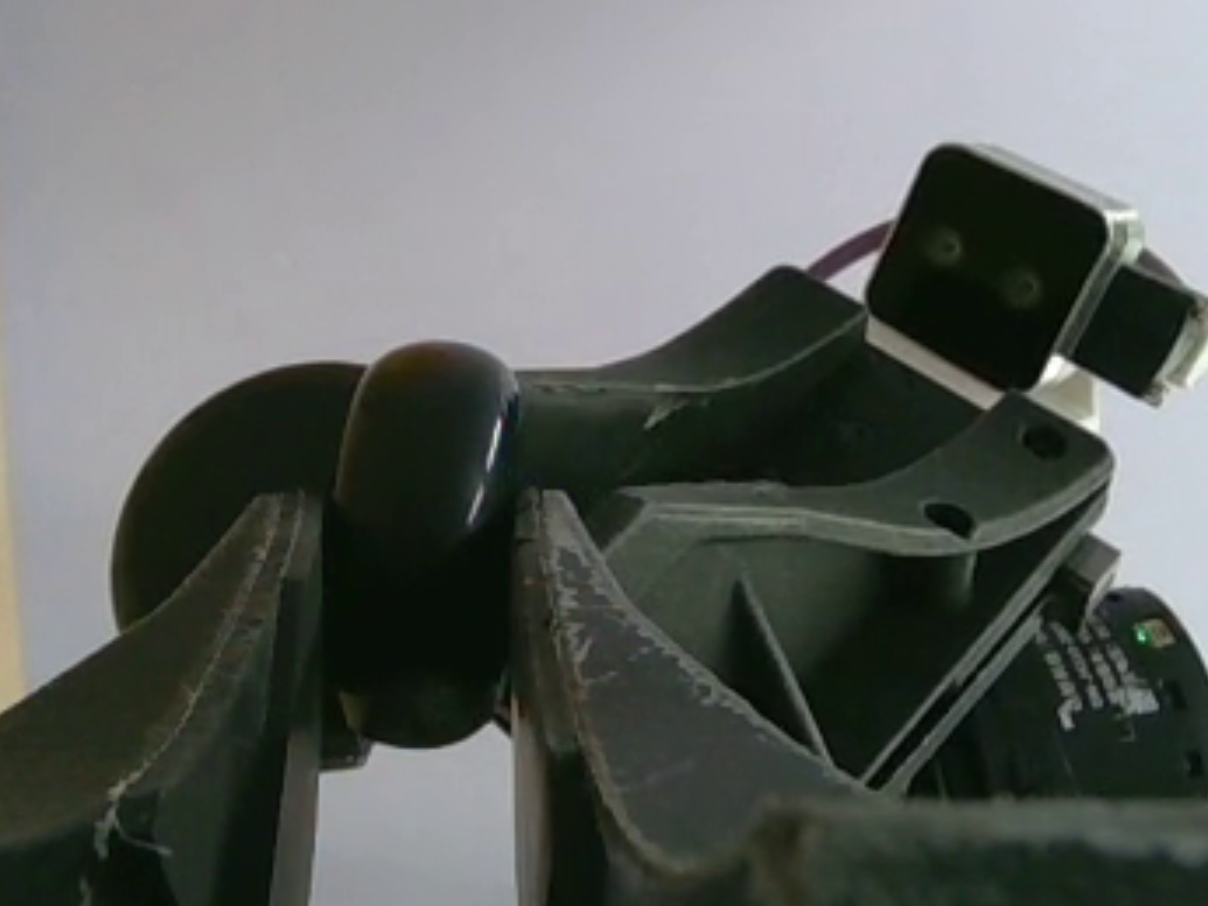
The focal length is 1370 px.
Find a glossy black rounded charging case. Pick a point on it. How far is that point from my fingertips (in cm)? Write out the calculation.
Where the fingertips would meet: at (415, 521), depth ≈ 14.8 cm
Glossy black rounded charging case: at (421, 456), depth ≈ 14.0 cm
Ahead = object depth − fingertip depth = 14.0 − 14.8 = -0.8 cm
Right of the fingertips ≈ 0.1 cm
Down from the fingertips ≈ -0.8 cm
Distance = √(ahead² + right² + down²) = √((-0.8)² + 0.1² + (-0.8)²) = 1.1 cm
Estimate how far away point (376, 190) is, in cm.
73.9
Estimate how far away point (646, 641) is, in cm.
9.9
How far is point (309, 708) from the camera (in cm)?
12.2
